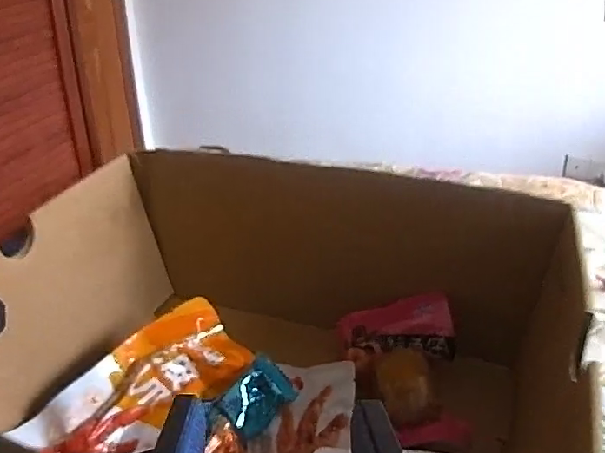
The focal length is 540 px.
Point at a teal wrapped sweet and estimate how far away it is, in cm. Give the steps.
Location: (256, 397)
Endpoints: (237, 380), (276, 418)
Size in the image = sqrt((276 - 237)^2 + (418 - 380)^2) = 54 px
True size: about 3.0 cm
Distance from the camera = focal length * true size / size in the image = 540 * 3.0 / 54 = 30.0 cm
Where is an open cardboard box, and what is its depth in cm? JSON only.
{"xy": [361, 236], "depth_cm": 33.1}
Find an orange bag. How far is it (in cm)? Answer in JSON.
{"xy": [169, 362], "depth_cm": 30.2}
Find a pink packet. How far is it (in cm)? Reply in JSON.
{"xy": [400, 327], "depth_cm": 32.3}
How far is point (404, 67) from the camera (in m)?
1.789
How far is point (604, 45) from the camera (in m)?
1.456
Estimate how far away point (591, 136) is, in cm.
164.4
